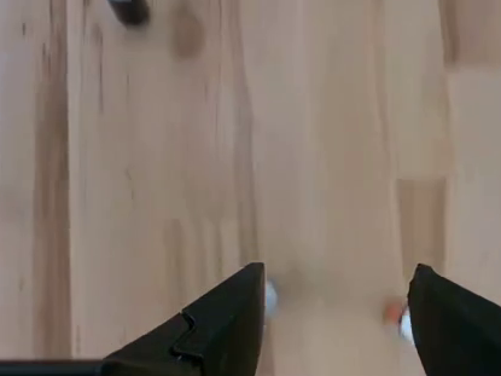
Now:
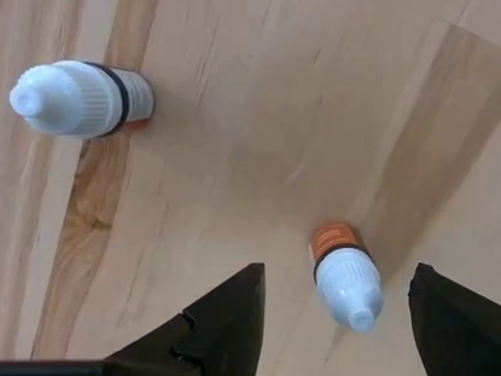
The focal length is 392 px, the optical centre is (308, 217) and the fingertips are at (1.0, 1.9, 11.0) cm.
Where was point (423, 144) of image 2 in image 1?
[415, 243]
